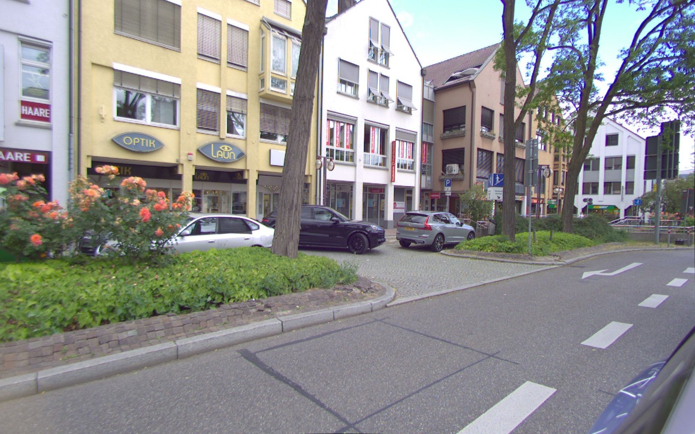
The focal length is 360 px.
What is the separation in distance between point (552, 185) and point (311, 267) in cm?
3990

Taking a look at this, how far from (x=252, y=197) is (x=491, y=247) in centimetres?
1161

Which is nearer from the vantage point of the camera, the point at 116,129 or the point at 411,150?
the point at 116,129

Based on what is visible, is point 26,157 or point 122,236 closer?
point 122,236

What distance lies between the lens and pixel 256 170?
61.4 feet

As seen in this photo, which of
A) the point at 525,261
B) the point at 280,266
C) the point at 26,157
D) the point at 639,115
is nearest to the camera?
the point at 280,266

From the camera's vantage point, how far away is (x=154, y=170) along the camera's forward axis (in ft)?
57.9

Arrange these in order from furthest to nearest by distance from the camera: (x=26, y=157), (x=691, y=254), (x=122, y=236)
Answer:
(x=691, y=254) → (x=26, y=157) → (x=122, y=236)

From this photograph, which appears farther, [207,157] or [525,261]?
[207,157]

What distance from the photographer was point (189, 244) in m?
8.64

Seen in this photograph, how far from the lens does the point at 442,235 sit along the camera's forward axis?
1511cm

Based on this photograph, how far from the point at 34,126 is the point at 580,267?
1884cm

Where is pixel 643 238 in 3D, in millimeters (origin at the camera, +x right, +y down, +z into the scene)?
(16820, 1406, 20134)

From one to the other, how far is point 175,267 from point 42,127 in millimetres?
12302

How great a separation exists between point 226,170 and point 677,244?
2318 centimetres

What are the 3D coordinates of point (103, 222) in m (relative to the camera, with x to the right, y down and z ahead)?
(-3.30, 0.13, 4.95)

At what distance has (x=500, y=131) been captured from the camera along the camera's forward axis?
30560 mm

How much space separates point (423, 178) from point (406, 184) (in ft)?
10.4

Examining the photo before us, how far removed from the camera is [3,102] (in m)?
12.0

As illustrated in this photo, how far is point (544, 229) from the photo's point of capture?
1735 centimetres

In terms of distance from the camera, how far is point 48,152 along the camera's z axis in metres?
13.6

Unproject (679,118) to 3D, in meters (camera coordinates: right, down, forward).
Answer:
(15.58, -4.21, 16.64)

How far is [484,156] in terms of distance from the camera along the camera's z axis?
102 ft
